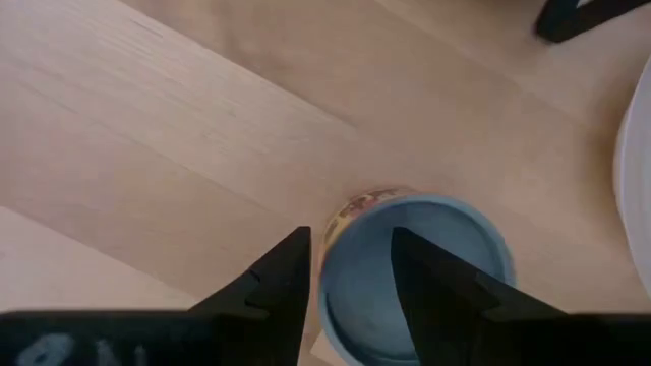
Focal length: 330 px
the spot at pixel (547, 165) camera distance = 137 millimetres.
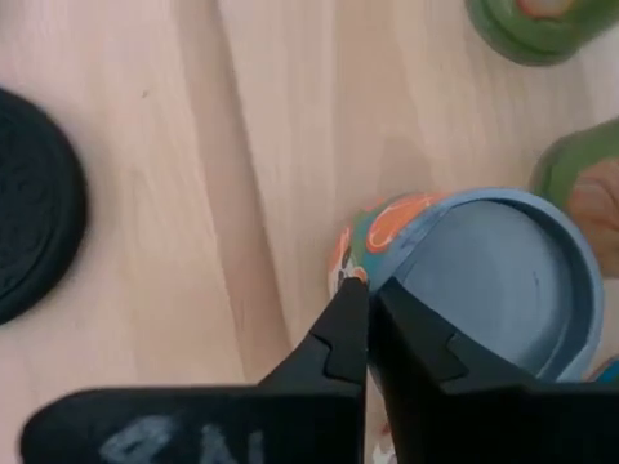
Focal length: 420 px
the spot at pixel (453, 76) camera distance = 172 millimetres.
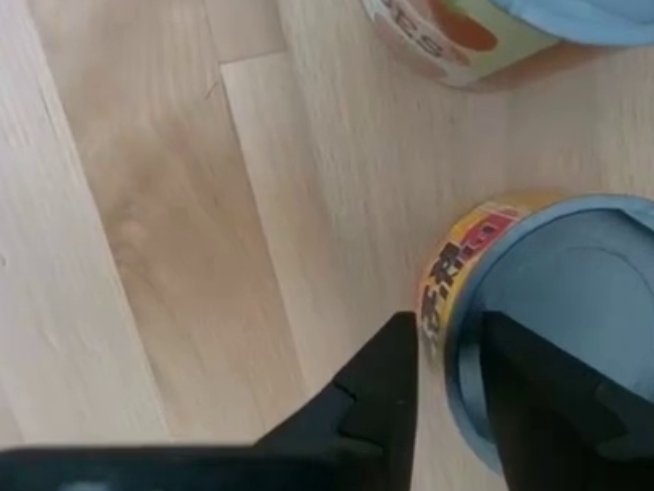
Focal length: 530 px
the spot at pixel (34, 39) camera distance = 162 millimetres.
